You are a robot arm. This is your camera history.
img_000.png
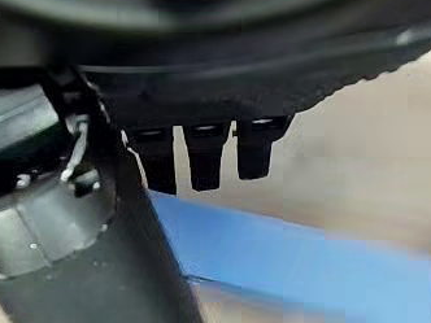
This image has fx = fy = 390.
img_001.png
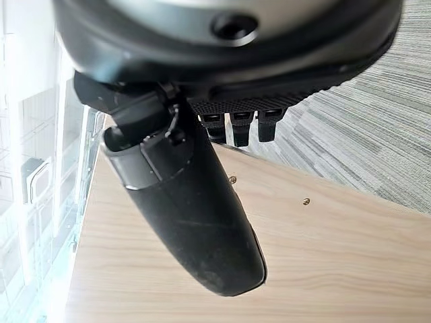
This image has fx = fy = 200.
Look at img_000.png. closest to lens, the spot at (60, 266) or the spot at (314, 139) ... spot at (60, 266)
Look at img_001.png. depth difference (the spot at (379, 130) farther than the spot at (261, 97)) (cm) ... 67.5
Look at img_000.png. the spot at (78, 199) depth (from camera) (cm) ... 4.9
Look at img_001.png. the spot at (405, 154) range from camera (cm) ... 65.4
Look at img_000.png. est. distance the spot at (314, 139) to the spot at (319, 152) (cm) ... 1.0
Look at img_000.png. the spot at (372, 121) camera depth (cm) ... 22.0
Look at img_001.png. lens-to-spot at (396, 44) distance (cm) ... 73.5
